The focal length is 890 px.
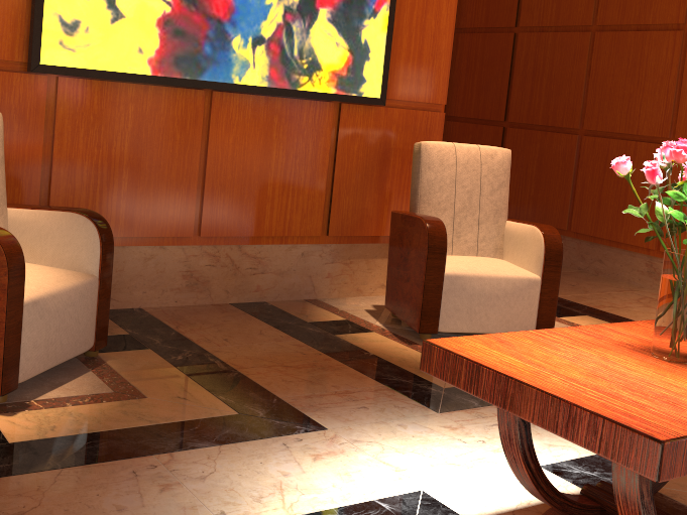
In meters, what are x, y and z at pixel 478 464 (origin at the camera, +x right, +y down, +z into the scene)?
(0.44, 0.67, 3.01)

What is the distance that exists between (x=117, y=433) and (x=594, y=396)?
1568 millimetres

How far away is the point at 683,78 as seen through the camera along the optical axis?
6242 millimetres

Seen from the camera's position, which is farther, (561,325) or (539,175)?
(539,175)

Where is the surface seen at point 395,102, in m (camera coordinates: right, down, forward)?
(0.31, -0.90, 5.16)

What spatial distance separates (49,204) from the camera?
4.10 meters

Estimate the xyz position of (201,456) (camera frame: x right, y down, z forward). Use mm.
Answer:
(-442, 614, 2816)

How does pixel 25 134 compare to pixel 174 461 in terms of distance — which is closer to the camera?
pixel 174 461

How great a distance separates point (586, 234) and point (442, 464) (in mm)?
4369

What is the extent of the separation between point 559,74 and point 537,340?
5064 mm

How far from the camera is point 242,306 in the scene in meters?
4.76

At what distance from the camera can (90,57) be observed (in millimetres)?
3993

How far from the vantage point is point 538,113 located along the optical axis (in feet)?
24.0

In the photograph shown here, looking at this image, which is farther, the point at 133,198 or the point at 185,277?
the point at 185,277

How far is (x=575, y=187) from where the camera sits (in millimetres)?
7063

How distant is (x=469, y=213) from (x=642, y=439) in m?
3.05

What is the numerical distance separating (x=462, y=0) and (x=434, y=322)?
4.48 m

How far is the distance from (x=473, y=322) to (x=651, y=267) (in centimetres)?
263

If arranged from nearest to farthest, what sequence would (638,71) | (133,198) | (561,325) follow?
(133,198), (561,325), (638,71)

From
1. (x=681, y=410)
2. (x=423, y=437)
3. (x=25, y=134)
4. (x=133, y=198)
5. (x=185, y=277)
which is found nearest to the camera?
(x=681, y=410)

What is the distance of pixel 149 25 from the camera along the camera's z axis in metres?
4.12

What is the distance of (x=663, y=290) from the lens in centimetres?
242

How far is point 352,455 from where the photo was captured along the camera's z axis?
2.96 meters
